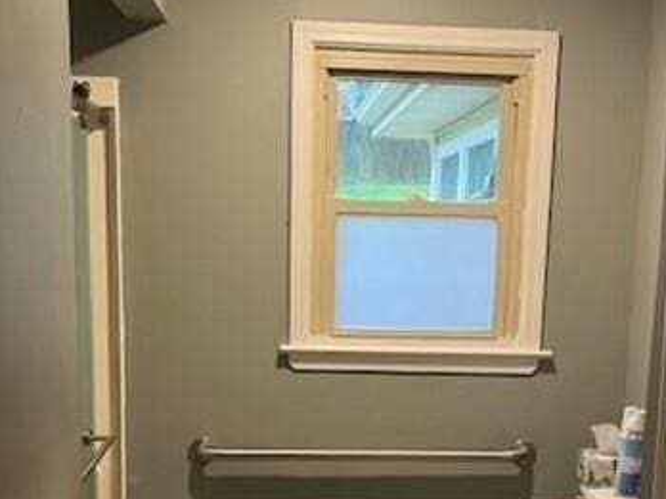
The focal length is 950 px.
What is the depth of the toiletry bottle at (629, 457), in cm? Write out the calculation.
Edges: (634, 406), (626, 497)
True size ≈ 25.3 cm
Apparent size = √((634 - 626)² + (497 - 406)²) = 91 px
Distance from the camera = focal length × true size / apparent size = 950 × 25.3 / 91 = 264.1 cm
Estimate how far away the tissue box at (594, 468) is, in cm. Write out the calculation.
Edges: (591, 446), (591, 490)
True size ≈ 13.8 cm
Apparent size = 490 - 446 = 44 px
Distance from the camera = focal length × true size / apparent size = 950 × 13.8 / 44 = 298.0 cm
